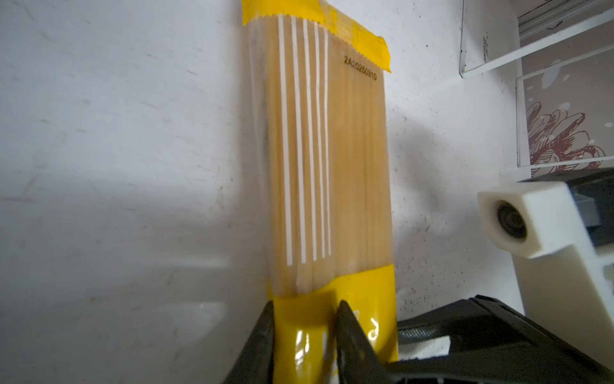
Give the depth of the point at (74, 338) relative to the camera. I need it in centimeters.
Roughly 6.7 centimeters

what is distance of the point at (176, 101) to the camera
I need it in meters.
Roughly 0.086 meters

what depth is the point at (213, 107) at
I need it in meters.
Roughly 0.095 meters

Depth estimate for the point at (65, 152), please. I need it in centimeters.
Roughly 6.8 centimeters

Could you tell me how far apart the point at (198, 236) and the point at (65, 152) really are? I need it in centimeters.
Roughly 4.8 centimeters

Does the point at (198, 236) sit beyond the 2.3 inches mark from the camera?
Yes

